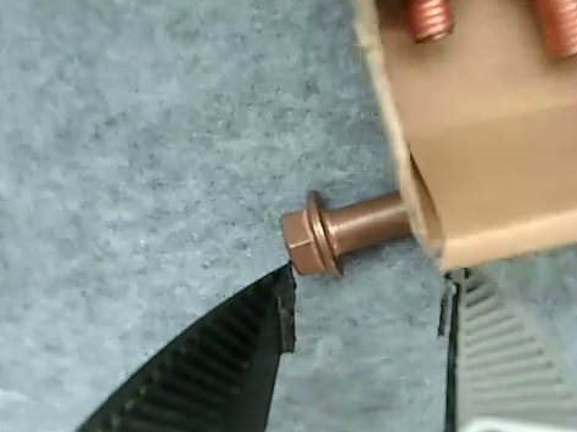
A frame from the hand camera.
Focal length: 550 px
* **the loose bolt at (x=341, y=226) vs pixel (x=26, y=247) nearer:** The loose bolt at (x=341, y=226).
* **depth reading for pixel (x=334, y=94):** 0.120 m.
* **pixel (x=55, y=39) depth:** 0.123 m.
* **pixel (x=135, y=32) camera distance:** 0.120 m.
* **lens-to-pixel (x=339, y=213) distance:** 0.123 m.
* **pixel (x=26, y=247)–pixel (x=339, y=213) distance:** 0.079 m.
